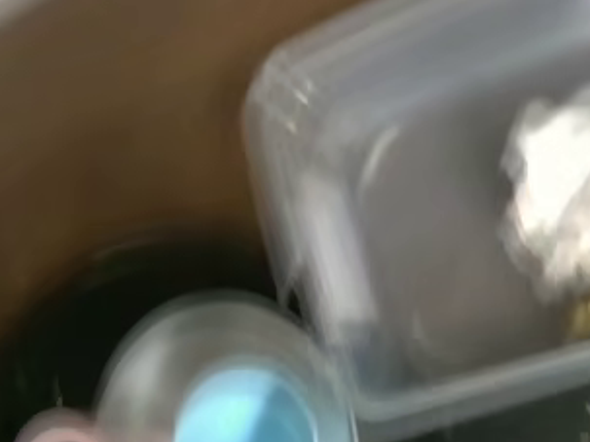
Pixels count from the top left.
From this vantage point, how far off is the tub located at [526, 322]? Answer in a sentence.
The camera is 34.5 centimeters from the tub located at [526, 322].
